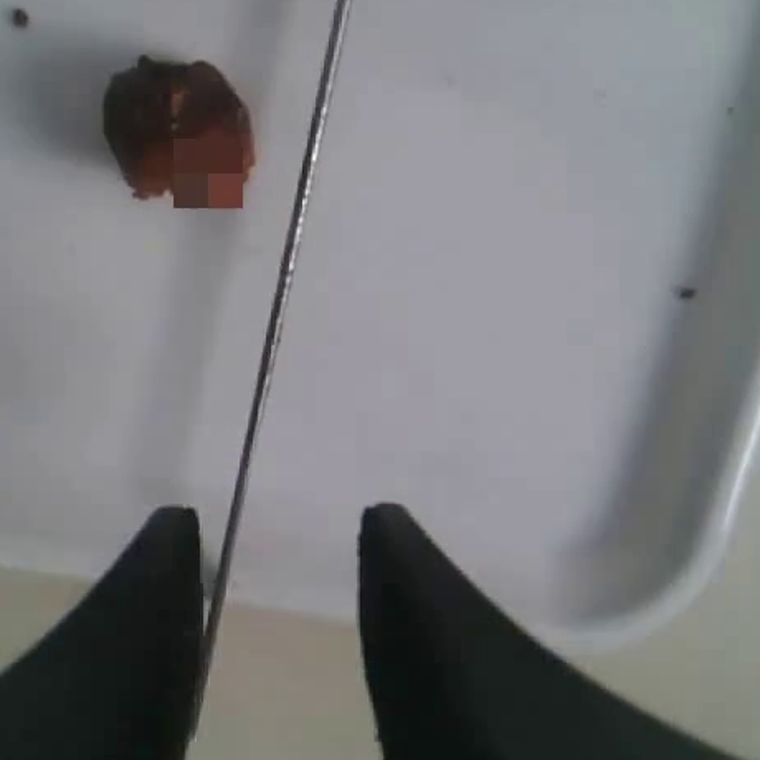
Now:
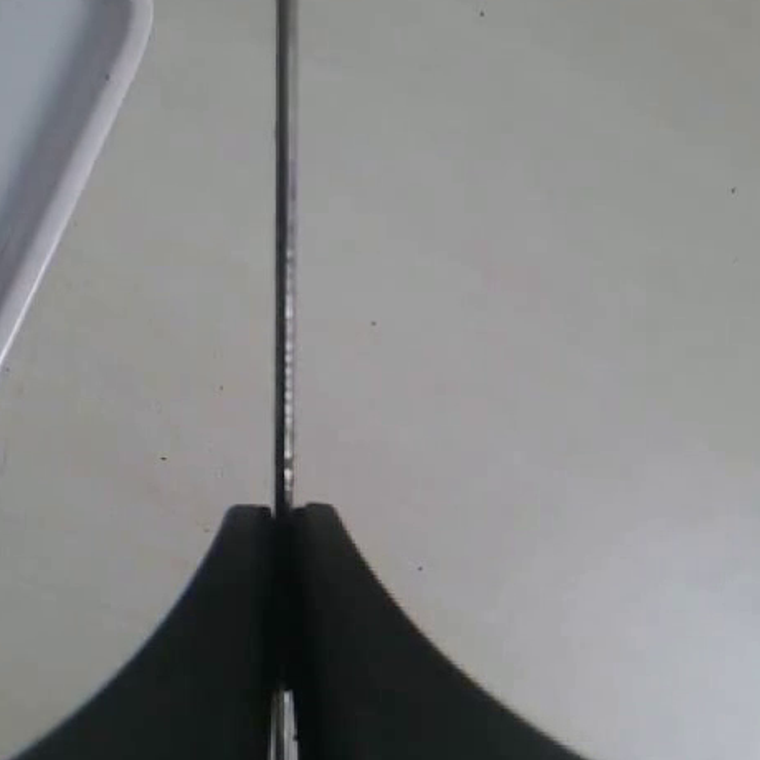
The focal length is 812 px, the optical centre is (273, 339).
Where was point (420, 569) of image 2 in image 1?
out of view
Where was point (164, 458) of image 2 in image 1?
out of view
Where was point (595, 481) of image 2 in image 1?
out of view
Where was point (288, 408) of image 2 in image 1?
out of view
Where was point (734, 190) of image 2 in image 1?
out of view
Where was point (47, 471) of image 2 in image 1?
out of view
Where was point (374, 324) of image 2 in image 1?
out of view
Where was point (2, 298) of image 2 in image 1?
out of view
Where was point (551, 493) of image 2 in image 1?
out of view
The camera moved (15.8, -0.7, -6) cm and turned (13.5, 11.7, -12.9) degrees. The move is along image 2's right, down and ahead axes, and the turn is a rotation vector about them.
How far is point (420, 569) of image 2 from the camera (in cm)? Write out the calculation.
Match in image 1: out of view, so can't triangulate
Depth ≈ 26.2 cm
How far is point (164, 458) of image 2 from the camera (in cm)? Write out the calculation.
Match in image 1: out of view, so can't triangulate
Depth ≈ 24.6 cm
